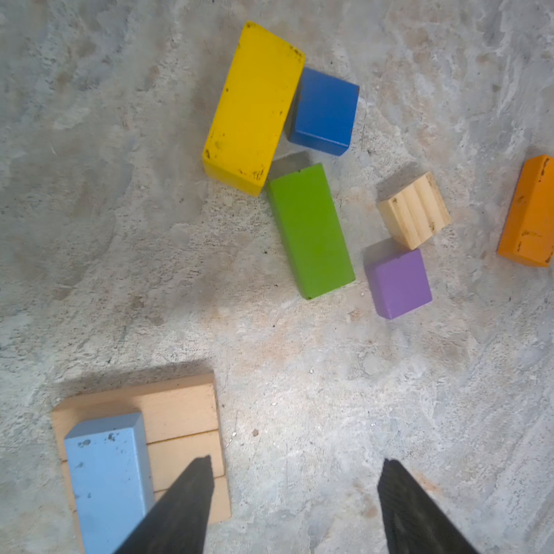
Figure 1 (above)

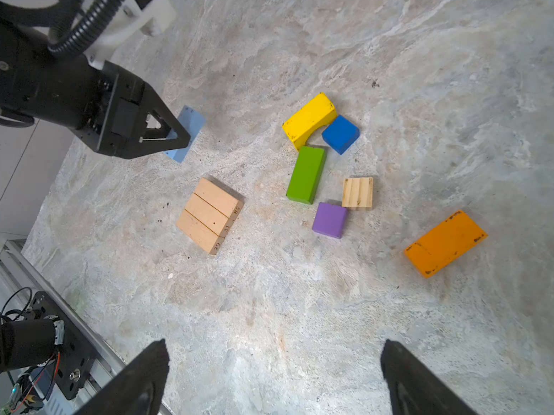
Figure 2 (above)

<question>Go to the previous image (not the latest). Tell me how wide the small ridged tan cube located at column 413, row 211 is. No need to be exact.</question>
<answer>Approximately 0.03 m.</answer>
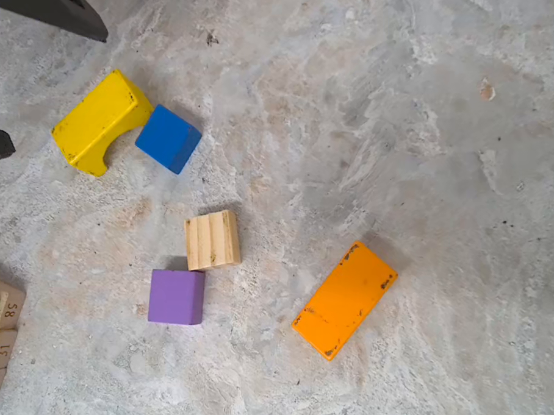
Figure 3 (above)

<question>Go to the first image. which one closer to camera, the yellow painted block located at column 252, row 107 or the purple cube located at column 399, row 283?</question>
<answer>The yellow painted block is nearer the lens.</answer>
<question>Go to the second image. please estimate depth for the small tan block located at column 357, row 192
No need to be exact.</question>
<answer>Close to 0.25 m.</answer>
